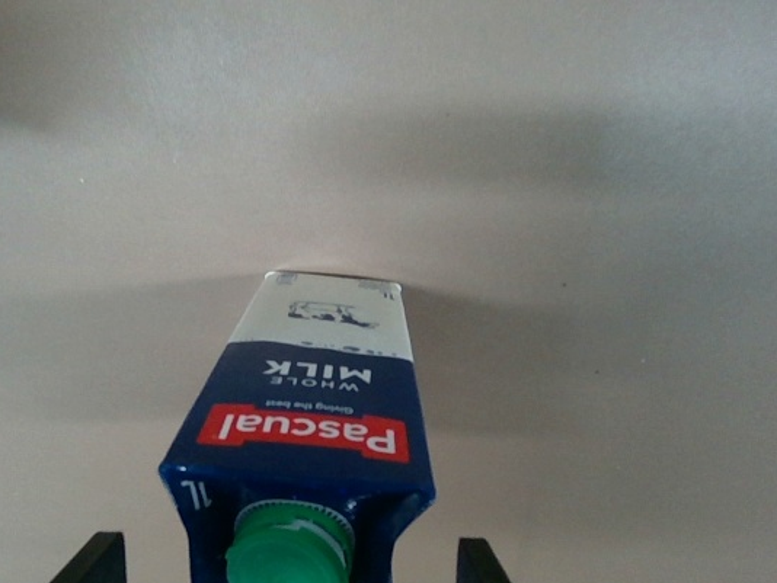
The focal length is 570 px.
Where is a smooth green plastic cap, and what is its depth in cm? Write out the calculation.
Pixel: (288, 559)
Opposite edges: (231, 549), (348, 582)
Size in pixels = √((348 − 231)² + (582 − 549)²) = 122 px
Actual size ≈ 2.9 cm
Depth = focal length × actual size / size in pixels = 570 × 2.9 / 122 = 13.5 cm
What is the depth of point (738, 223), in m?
0.29
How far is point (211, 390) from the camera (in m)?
0.18
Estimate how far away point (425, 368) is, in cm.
33.1
